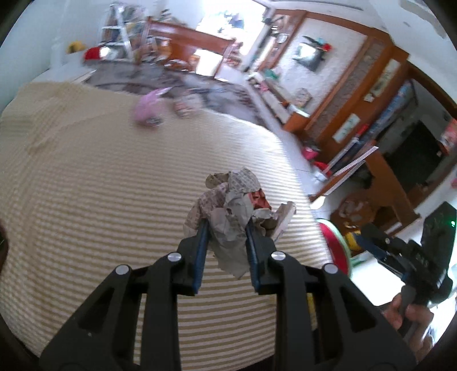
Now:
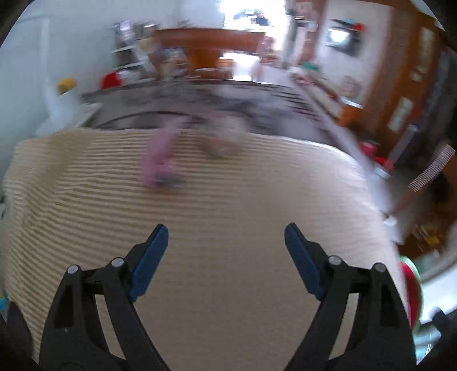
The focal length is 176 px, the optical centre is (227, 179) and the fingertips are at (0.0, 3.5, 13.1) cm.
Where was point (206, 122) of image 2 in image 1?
[174, 97]
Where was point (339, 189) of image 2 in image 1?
[263, 150]
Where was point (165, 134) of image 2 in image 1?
[149, 98]
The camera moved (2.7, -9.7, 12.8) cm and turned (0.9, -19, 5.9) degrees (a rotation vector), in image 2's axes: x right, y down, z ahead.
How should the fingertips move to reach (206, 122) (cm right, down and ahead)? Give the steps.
Match in image 1: (174, 97)
Lens distortion: too large to triangulate
Depth by eye ≈ 33.7 cm
Right of the camera ≈ -4.3 cm
Down from the camera ≈ -11.4 cm
Offset = (right, down, depth) - fingertips = (-4.3, -11.4, 33.7) - (0.0, 3.5, 13.1) = (-4.3, -14.9, 20.6) cm
Between the fingers? no
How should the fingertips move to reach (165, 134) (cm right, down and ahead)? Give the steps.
Match in image 1: (149, 98)
Lens distortion: too large to triangulate
Depth by eye ≈ 23.3 cm
Right of the camera ≈ -8.8 cm
Down from the camera ≈ -6.3 cm
Offset = (right, down, depth) - fingertips = (-8.8, -6.3, 23.3) - (0.0, 3.5, 13.1) = (-8.8, -9.8, 10.2) cm
Between the fingers? no
